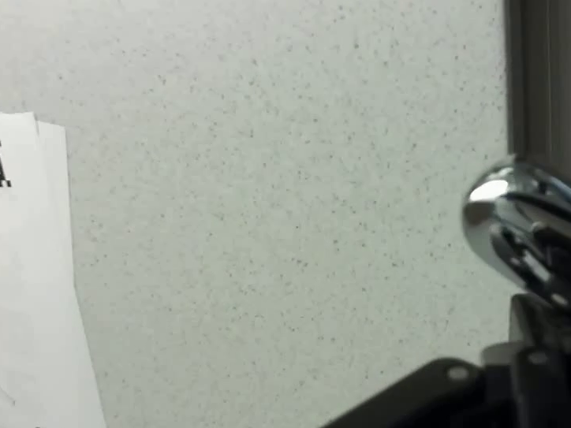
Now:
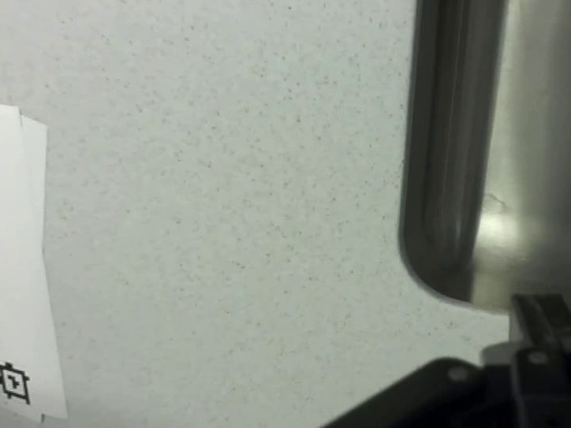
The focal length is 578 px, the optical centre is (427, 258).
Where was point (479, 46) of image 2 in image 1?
out of view
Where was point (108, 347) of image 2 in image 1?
[157, 397]
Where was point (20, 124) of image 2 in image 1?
[37, 132]
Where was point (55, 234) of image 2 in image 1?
[86, 261]
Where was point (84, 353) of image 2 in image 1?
[131, 408]
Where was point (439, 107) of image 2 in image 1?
[533, 34]
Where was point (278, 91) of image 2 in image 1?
[327, 12]
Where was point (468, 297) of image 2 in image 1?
out of view
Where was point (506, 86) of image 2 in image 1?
out of view
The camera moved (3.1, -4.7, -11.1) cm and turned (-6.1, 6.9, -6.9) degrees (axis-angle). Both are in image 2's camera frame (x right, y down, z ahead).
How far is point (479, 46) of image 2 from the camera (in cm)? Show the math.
Same point in image 1: out of view, so can't triangulate
Depth by eye: about 45.8 cm
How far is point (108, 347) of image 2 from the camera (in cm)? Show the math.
Same point in image 1: (157, 397)
Lens distortion: small
Without the rotation = (157, 397) rotated by (6.1, -6.9, 6.9) degrees = (60, 301)
Shift in x = 60 - 108 = -48 px
Pixels from centre = 60 - 427 = -367 px
Depth = (focal length * move right - pixels from centre * move ahead) / shift = (578 * 3.1 - (-367) * (-11.1)) / (-48) = (1791.8 - 4073.7) / (-48) = -2281.9 / (-48) = 47.5 cm
